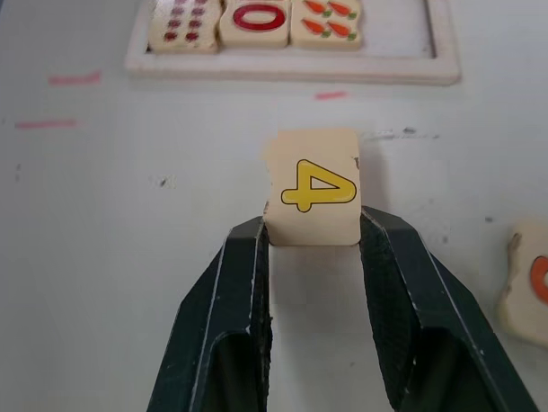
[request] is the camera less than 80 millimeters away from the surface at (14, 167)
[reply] no
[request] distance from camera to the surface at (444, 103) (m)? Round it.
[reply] It's about 0.13 meters away.
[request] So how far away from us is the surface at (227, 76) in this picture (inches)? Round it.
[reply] 5 inches from the camera.
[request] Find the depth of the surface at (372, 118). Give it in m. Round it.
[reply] Close to 0.13 meters.
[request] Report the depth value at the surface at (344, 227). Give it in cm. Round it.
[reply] Somewhere near 10 centimeters.
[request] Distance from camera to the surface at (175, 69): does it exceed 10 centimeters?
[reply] yes
